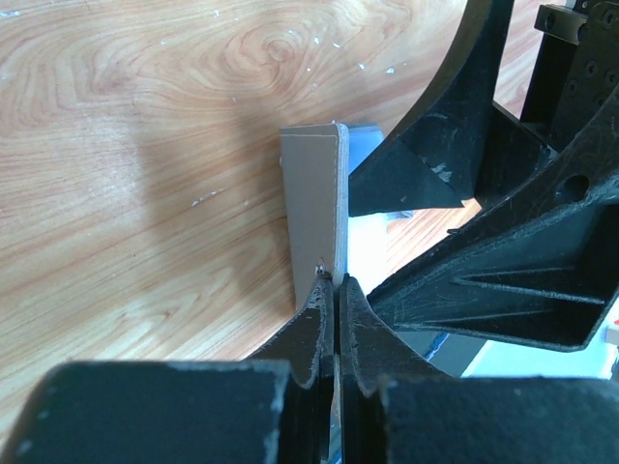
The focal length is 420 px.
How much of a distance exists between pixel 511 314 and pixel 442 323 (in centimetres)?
2.7

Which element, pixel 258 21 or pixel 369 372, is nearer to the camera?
pixel 369 372

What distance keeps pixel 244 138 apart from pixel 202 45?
0.042 m

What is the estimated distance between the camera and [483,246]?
126 mm

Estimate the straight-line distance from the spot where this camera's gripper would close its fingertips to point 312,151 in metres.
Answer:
0.055

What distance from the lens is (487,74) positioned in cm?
17.1

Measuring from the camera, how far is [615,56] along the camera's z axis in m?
0.121

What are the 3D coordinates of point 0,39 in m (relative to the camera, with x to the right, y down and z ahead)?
(-0.096, -0.060, 0.137)

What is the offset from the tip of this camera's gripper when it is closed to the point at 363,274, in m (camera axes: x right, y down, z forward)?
(0.022, 0.007, 0.102)

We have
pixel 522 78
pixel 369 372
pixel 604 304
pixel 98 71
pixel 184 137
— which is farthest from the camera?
pixel 522 78

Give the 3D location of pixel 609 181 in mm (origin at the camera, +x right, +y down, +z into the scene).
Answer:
(79, -13, 104)

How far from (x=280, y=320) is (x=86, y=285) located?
3.76 inches

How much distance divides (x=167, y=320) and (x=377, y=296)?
0.310 feet

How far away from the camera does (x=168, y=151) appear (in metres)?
0.175

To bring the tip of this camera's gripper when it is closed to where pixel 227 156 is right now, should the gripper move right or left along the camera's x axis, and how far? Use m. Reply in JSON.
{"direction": "left", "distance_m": 0.047}

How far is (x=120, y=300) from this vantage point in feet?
0.557

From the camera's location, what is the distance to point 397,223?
0.918 ft

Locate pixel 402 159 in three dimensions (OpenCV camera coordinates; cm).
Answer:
(4.3, -3.4, 19.1)

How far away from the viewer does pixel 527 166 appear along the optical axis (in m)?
0.165

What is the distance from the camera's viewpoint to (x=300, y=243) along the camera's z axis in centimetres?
20.5

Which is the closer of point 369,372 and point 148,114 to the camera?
point 369,372

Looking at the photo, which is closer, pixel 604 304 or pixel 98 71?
pixel 604 304

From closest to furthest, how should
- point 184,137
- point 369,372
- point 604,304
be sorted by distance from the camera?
point 369,372 → point 604,304 → point 184,137

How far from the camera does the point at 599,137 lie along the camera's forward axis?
10.8 cm

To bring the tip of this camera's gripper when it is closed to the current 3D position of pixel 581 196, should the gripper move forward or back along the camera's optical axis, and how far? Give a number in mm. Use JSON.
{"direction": "back", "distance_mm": 37}

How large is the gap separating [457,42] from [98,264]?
174mm
